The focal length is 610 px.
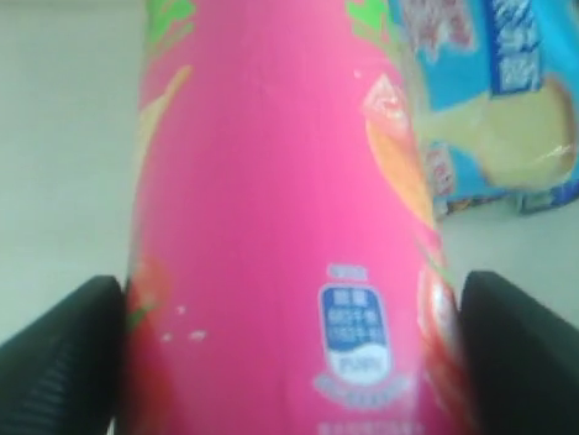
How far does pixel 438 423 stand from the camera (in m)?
0.09

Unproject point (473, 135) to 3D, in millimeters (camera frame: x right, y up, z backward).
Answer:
(85, 38, -281)

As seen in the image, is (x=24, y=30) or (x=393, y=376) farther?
(x=24, y=30)

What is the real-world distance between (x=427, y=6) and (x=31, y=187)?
0.23m

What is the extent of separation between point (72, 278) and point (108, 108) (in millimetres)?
102

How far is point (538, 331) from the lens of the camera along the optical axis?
0.10 meters

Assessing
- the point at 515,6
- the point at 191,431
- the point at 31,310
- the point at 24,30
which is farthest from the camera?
the point at 24,30

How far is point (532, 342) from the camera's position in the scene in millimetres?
94

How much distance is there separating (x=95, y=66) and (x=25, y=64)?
0.04m

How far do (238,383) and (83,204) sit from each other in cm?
28.6

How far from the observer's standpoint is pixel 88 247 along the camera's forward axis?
34.2 cm

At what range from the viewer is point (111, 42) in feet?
1.21

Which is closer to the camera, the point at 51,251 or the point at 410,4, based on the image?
the point at 410,4

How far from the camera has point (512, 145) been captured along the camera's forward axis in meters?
0.28

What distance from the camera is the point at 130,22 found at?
360 mm

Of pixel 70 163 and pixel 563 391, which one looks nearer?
pixel 563 391

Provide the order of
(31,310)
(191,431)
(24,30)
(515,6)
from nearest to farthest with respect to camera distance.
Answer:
(191,431) < (515,6) < (31,310) < (24,30)

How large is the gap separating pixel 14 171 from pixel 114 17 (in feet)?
0.35

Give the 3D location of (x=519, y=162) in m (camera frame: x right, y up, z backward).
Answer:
(0.106, 0.025, -0.280)

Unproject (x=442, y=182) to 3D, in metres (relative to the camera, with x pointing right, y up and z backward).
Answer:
(0.072, 0.017, -0.286)

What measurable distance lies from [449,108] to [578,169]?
2.61 inches

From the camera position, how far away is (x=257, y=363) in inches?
3.41

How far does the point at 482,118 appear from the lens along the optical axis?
28.1cm
